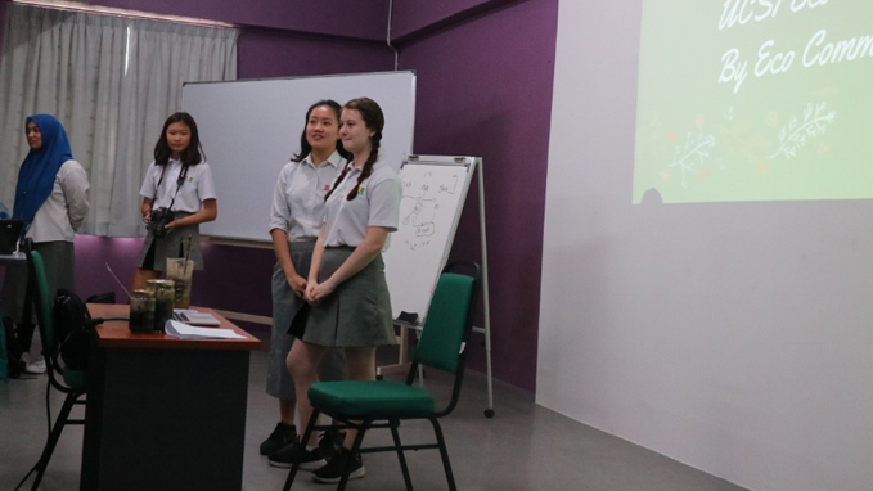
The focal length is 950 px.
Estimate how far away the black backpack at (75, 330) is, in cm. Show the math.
Edge pixels: (70, 291), (76, 370)
Real span ~ 23.7 cm
Span in the image = sqrt((76 - 70)**2 + (370 - 291)**2) = 79 px
Distance = focal length * real span / span in the image = 950 * 23.7 / 79 = 285.0 cm
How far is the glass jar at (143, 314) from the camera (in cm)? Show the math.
Edge pixels: (143, 289), (140, 333)
Real span ~ 12.0 cm
Span in the image = sqrt((143 - 140)**2 + (333 - 289)**2) = 44 px
Distance = focal length * real span / span in the image = 950 * 12.0 / 44 = 259.1 cm
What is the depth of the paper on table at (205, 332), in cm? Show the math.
Edge pixels: (164, 325), (246, 338)
Real span ~ 22.7 cm
Span in the image = sqrt((246 - 164)**2 + (338 - 325)**2) = 83 px
Distance = focal length * real span / span in the image = 950 * 22.7 / 83 = 259.8 cm
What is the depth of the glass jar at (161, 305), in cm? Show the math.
Edge pixels: (152, 279), (162, 331)
Real span ~ 14.5 cm
Span in the image = sqrt((162 - 152)**2 + (331 - 279)**2) = 53 px
Distance = focal length * real span / span in the image = 950 * 14.5 / 53 = 259.9 cm
